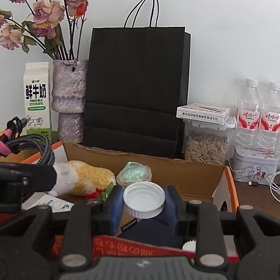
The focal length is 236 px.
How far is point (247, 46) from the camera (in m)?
0.538
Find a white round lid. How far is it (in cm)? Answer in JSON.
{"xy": [144, 197], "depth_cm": 12.4}
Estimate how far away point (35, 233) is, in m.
0.067
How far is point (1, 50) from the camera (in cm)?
81.0
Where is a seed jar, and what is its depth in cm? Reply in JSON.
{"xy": [207, 142], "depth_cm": 52.0}
